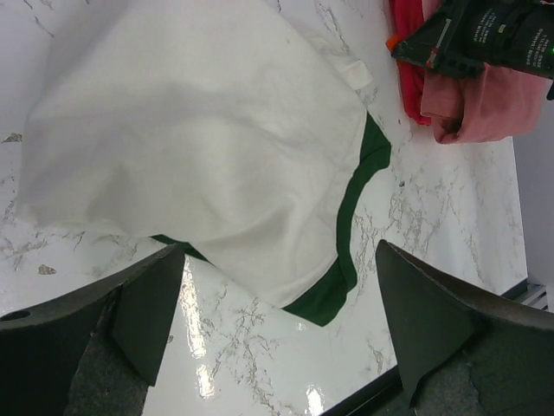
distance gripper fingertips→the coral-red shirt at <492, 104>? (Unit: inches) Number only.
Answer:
15.1
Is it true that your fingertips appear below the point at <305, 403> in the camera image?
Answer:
no
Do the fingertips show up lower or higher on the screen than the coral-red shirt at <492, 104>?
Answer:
lower
